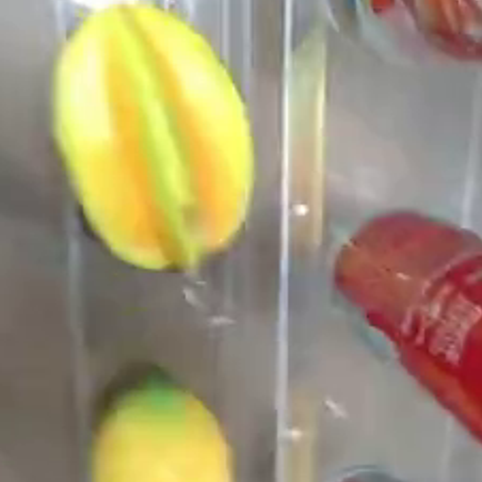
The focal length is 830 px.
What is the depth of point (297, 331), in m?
0.394
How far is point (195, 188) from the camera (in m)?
0.301
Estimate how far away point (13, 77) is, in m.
0.339
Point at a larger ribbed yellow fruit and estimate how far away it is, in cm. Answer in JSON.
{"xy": [154, 161], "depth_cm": 29.2}
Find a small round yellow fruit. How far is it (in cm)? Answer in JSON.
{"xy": [163, 474], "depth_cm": 33.2}
